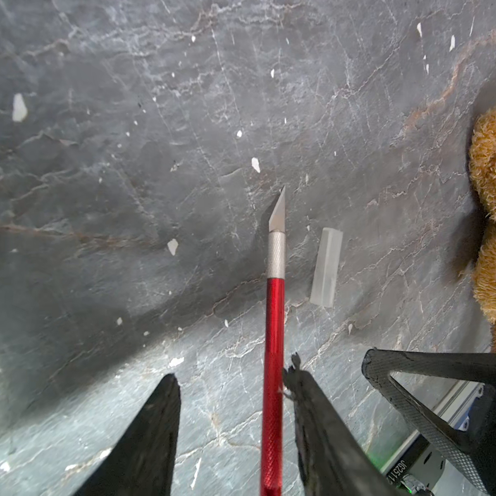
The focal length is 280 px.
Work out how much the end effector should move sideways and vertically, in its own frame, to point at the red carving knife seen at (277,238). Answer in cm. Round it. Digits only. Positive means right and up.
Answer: +2, +3
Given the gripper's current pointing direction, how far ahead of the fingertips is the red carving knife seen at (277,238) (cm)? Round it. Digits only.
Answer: 5
